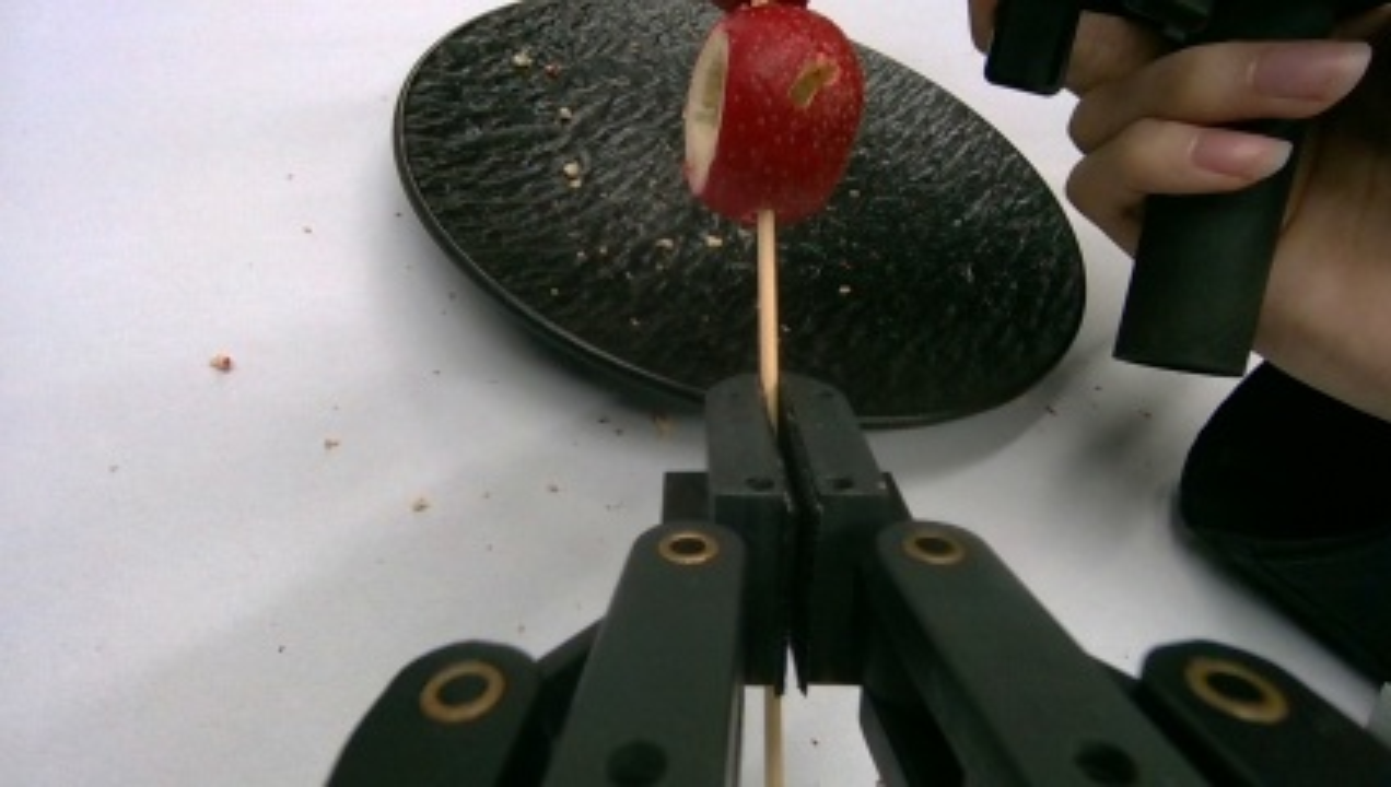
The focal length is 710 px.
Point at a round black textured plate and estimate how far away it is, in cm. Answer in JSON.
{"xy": [933, 296], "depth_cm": 20.7}
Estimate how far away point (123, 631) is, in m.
0.12
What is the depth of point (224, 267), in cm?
17.2
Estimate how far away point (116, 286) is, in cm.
16.1
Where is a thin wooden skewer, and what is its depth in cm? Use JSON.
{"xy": [766, 214], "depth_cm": 11.0}
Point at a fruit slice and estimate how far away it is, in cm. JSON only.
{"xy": [775, 100], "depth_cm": 9.5}
